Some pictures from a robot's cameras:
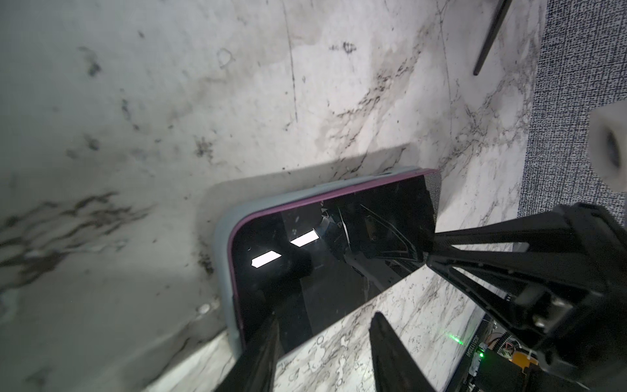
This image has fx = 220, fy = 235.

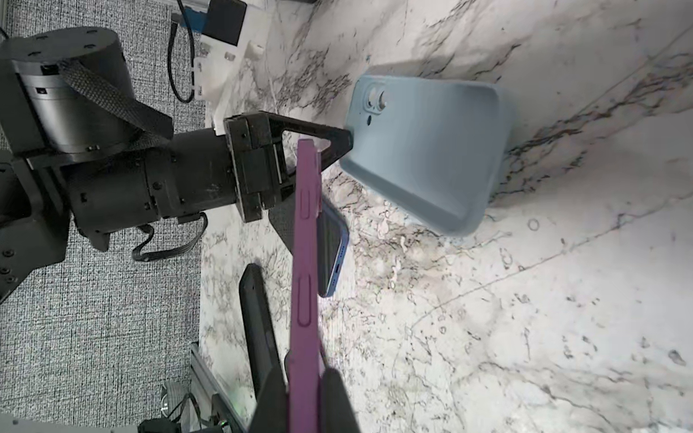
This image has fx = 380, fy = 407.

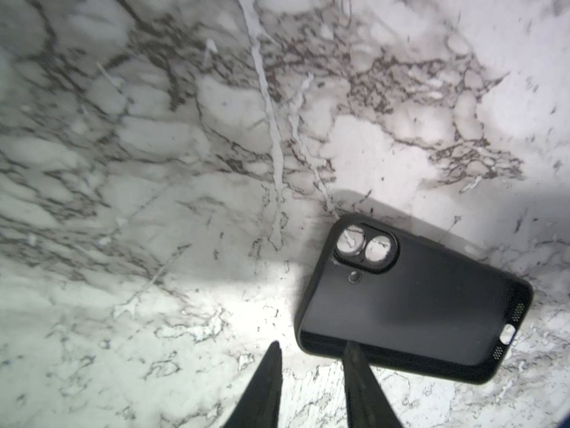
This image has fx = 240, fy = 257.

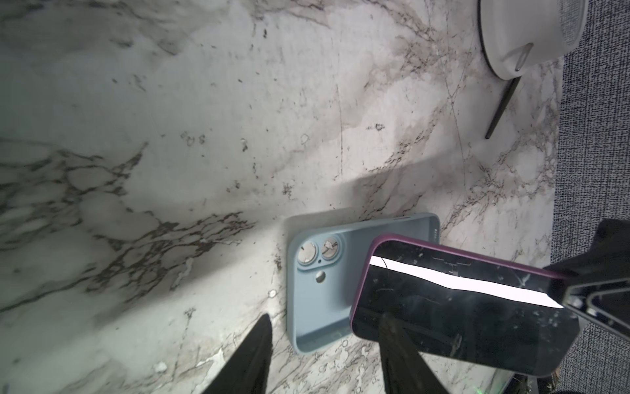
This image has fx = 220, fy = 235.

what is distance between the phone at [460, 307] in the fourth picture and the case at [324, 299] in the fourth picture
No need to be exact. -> about 87 millimetres
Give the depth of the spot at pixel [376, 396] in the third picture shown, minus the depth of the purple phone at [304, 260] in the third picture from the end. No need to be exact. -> -53 millimetres
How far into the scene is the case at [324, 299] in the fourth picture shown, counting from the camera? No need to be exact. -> about 154 millimetres
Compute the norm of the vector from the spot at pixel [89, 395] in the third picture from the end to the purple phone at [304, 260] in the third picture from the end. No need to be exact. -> about 854 millimetres
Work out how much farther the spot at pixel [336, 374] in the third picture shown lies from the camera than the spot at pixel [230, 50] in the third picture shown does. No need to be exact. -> about 38 millimetres
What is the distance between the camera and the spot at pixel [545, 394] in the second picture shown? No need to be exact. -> about 195 millimetres
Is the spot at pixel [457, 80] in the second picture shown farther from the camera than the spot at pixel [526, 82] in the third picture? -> yep
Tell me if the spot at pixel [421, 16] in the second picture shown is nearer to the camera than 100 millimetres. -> nope
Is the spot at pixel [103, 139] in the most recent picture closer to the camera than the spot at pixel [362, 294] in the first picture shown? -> yep
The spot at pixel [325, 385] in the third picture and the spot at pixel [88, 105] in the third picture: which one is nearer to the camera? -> the spot at pixel [88, 105] in the third picture
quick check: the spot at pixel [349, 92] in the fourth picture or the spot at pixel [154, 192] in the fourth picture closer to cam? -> the spot at pixel [154, 192] in the fourth picture
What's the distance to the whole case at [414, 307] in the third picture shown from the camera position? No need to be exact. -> about 137 millimetres
